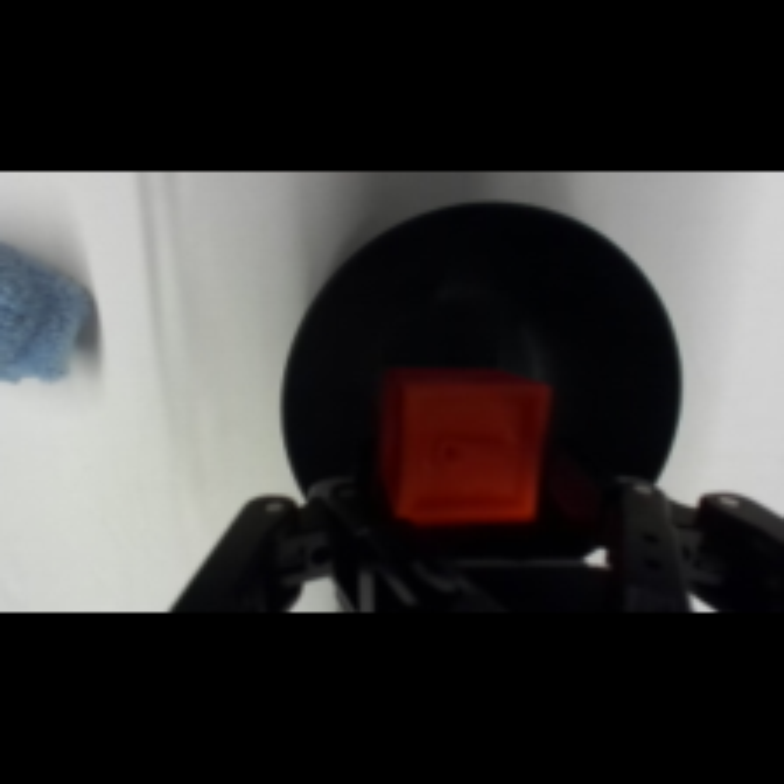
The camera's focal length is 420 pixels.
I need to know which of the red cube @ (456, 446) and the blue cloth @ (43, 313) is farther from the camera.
The blue cloth lies farther out.
